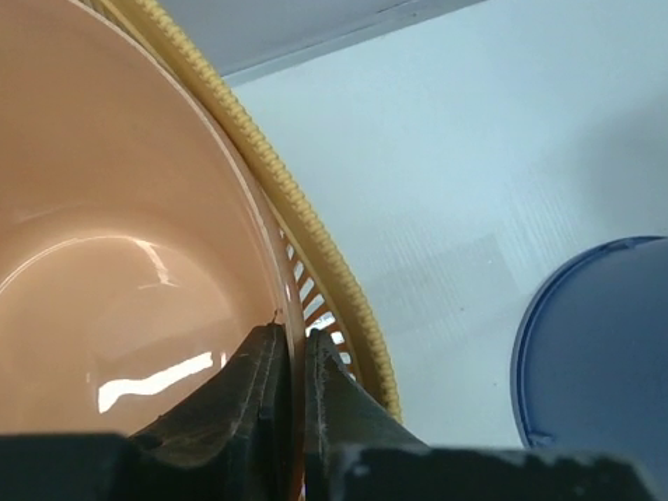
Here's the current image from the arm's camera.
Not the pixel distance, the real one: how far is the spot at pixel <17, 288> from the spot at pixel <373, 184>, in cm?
30.5
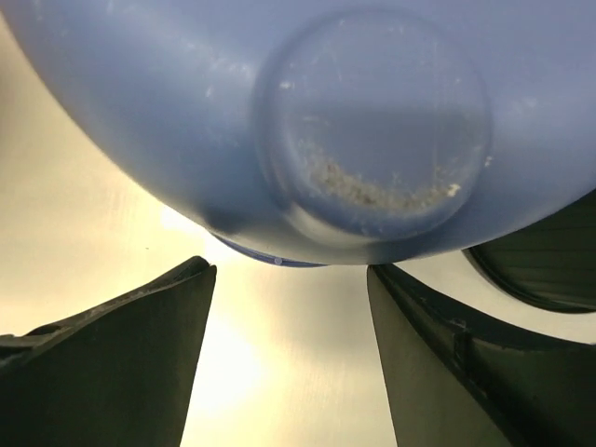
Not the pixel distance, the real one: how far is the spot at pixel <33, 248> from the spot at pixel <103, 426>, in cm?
30.5
